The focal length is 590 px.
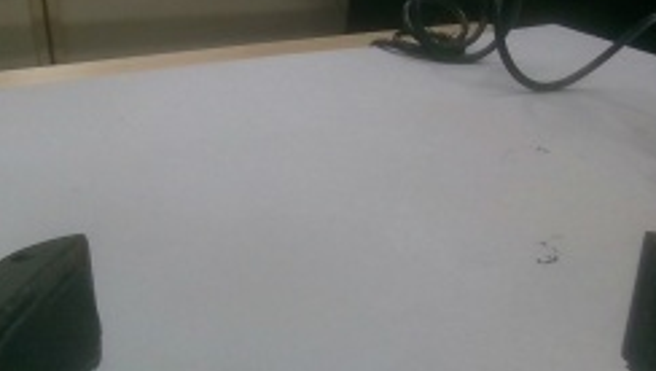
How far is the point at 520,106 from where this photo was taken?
0.445 metres

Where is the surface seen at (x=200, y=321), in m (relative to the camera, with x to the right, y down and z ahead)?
(-0.047, 0.050, 0.211)

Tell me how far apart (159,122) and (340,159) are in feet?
0.372

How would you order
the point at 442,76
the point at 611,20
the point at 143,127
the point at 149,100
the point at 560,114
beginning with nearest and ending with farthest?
the point at 143,127 < the point at 149,100 < the point at 560,114 < the point at 442,76 < the point at 611,20

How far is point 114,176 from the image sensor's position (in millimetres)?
295

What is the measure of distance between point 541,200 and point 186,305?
0.202m

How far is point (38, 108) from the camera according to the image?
0.353 m

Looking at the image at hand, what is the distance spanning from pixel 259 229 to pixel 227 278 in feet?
0.124

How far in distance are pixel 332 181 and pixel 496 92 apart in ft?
0.682

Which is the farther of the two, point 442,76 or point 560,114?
point 442,76

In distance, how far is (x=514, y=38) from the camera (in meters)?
0.616

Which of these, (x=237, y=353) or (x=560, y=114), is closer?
(x=237, y=353)

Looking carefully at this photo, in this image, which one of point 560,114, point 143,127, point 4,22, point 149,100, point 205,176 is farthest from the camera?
point 4,22

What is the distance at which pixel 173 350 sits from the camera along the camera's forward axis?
19.6 centimetres

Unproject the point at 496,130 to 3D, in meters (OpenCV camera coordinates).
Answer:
(0.112, -0.036, 0.399)

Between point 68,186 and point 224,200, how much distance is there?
0.076m

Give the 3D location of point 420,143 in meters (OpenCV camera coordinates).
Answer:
(0.057, -0.025, 0.367)

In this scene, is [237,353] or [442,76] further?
[442,76]

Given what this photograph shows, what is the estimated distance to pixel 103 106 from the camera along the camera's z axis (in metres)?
0.365

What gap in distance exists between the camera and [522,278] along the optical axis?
0.838 ft

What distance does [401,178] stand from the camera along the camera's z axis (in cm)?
32.5

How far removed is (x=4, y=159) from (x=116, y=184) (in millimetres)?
64

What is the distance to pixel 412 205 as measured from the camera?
0.987 feet
